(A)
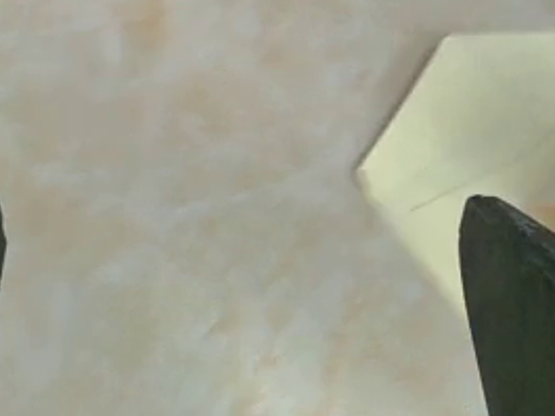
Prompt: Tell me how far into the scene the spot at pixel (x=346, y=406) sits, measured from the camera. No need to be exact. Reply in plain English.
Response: Somewhere near 17 inches.

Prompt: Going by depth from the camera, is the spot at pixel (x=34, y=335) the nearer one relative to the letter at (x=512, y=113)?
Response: yes

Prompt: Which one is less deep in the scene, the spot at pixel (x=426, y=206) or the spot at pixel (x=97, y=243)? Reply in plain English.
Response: The spot at pixel (x=97, y=243).

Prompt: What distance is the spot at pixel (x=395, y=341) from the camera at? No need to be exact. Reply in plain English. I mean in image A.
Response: Maybe 18 inches.

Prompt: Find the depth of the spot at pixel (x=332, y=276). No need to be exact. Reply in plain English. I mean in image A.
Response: Depth: 19 inches.

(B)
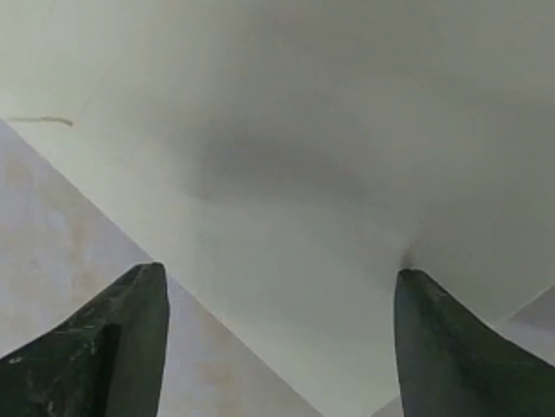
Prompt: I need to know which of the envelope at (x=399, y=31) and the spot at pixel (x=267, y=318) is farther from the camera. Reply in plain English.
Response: The spot at pixel (x=267, y=318).

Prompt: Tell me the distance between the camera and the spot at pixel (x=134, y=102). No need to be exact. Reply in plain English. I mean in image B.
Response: I'd say 6 inches.

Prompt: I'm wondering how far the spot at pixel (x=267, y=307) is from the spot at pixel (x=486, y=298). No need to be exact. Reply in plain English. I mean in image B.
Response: Looks like 2 inches.

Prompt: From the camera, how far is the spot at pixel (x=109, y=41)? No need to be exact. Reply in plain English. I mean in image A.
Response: Around 19 inches.

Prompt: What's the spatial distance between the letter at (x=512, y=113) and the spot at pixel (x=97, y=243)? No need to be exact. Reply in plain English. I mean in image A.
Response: ~11 inches

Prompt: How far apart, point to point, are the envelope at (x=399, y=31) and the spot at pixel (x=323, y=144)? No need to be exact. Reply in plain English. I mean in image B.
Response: My estimate is 1 inch.

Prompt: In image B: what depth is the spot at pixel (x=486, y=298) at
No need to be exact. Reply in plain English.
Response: Around 6 inches.

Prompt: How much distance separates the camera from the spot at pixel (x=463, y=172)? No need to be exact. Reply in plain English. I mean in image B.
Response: Roughly 5 inches.

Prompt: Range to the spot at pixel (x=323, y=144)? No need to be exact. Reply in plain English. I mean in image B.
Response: Roughly 6 inches from the viewpoint.

